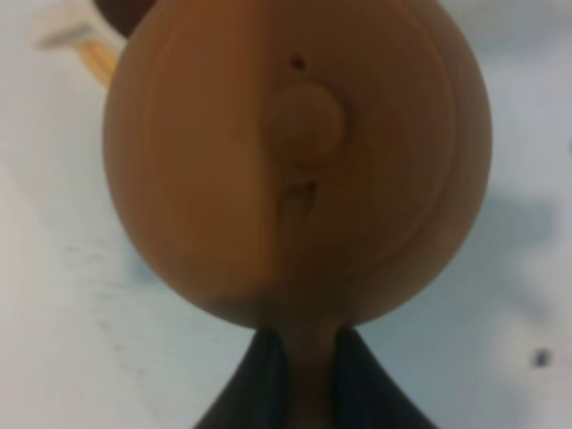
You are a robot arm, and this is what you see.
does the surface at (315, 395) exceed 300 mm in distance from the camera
no
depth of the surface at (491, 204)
Maybe 255 mm.
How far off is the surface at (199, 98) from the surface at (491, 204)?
I'd say 176 mm.
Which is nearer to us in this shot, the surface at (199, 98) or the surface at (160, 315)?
Looks like the surface at (199, 98).
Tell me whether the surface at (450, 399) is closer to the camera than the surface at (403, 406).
no
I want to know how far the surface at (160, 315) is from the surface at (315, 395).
127 mm
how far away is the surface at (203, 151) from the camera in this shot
About 122 mm.
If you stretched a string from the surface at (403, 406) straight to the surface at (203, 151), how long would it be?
68 mm or so.
